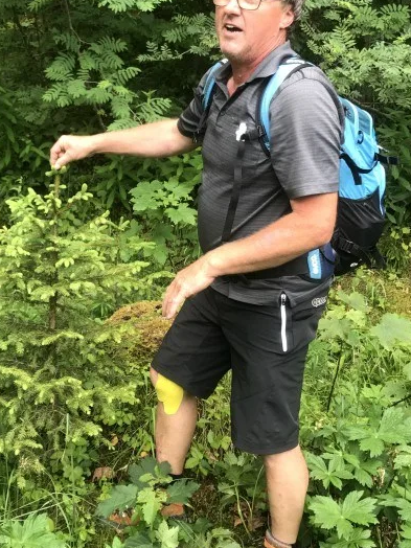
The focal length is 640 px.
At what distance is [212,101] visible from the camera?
2.45 metres

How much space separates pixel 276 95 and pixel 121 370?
1.49 meters

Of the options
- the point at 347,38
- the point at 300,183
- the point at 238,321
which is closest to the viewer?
the point at 300,183

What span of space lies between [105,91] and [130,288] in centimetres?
164

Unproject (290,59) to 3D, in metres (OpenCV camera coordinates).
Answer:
(0.29, -0.75, 2.22)

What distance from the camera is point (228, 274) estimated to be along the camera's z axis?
2.27 meters

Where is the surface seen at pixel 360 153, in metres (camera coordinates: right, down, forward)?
(0.54, -0.43, 2.28)

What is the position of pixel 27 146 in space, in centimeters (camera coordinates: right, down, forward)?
(-136, -98, 475)

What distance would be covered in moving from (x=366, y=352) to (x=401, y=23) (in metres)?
2.20

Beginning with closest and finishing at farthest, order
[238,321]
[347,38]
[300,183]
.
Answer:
[300,183] < [238,321] < [347,38]

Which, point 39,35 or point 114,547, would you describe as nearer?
point 114,547

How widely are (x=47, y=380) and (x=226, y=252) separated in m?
1.11

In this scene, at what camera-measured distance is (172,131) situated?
276cm

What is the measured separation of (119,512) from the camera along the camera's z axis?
9.30 ft

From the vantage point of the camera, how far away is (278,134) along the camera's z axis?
2.09 meters

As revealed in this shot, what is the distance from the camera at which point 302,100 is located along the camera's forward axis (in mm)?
2066

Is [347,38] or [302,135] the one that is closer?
[302,135]

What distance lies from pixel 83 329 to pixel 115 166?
2.18 m

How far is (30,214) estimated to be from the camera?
8.33ft

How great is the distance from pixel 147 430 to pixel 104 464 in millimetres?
278

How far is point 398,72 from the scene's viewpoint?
12.7 feet

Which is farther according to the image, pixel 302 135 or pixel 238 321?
pixel 238 321

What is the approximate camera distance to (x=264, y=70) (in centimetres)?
219
